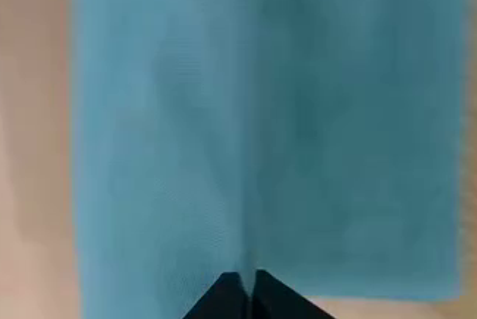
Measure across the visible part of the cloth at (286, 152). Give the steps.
Actual span ~ 13.7 cm
Edge pixels: (74, 152), (460, 152)
Apparent span = 460 - 74 = 386 px
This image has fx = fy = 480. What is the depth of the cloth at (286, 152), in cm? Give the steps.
Distance = focal length * actual span / apparent span = 480 * 13.7 / 386 = 17.0 cm
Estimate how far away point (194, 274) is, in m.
0.179
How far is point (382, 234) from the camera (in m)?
0.165
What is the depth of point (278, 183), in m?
0.167
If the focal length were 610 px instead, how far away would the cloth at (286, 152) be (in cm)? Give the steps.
Distance = focal length * actual span / apparent span = 610 * 13.7 / 386 = 21.7 cm
